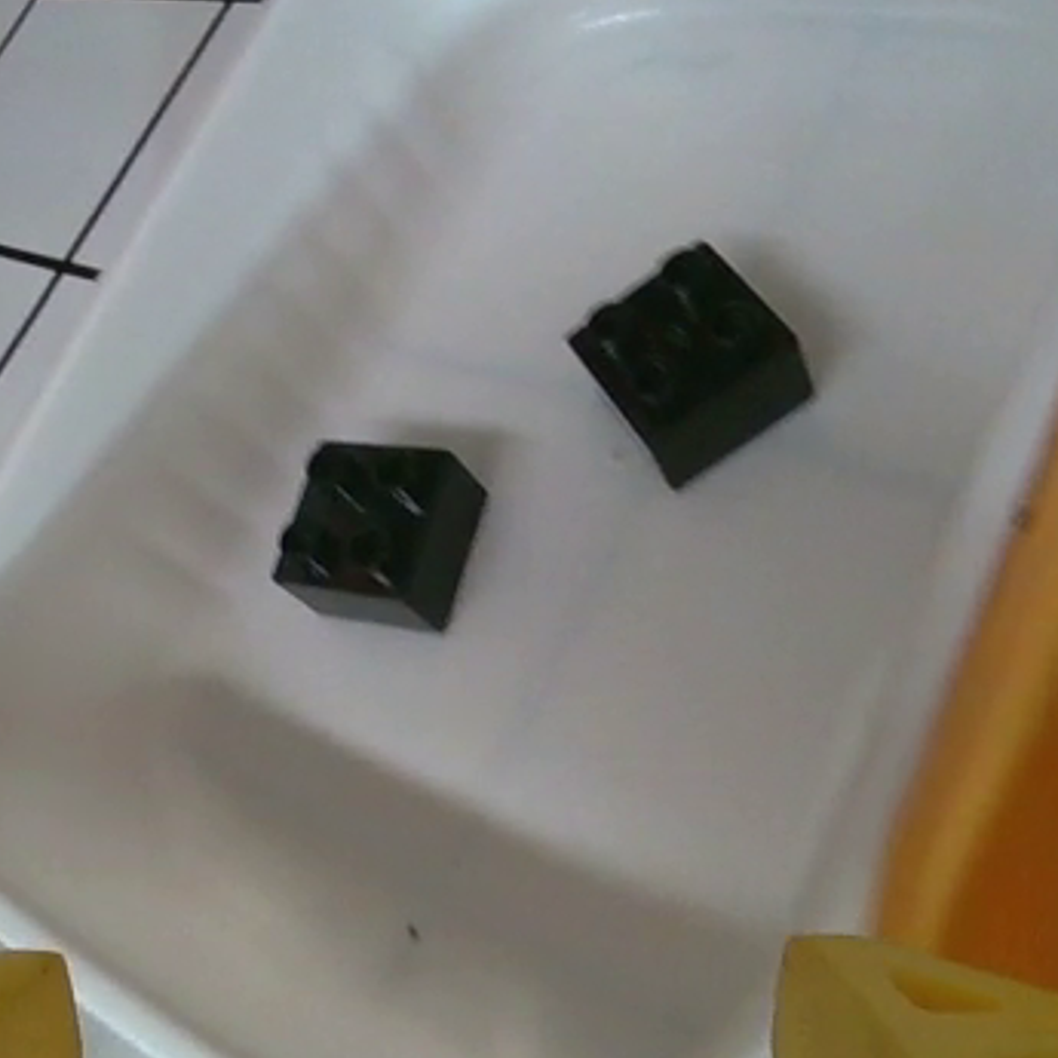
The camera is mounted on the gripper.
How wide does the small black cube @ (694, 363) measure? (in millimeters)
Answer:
I'd put it at 31 mm.
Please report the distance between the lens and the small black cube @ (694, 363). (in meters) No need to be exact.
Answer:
Roughly 0.21 m.
